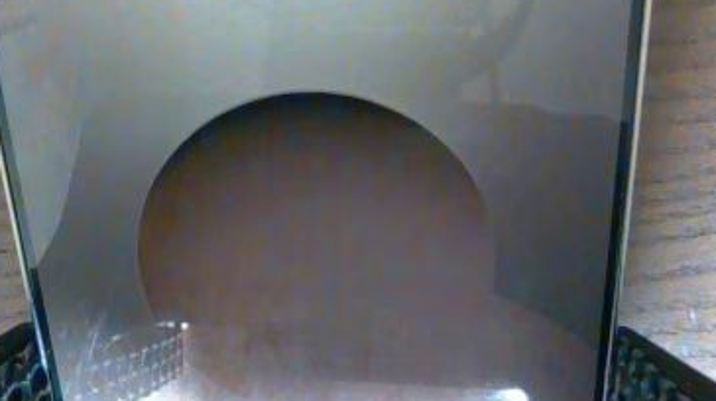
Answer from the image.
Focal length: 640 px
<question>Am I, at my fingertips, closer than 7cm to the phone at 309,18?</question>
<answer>Yes</answer>
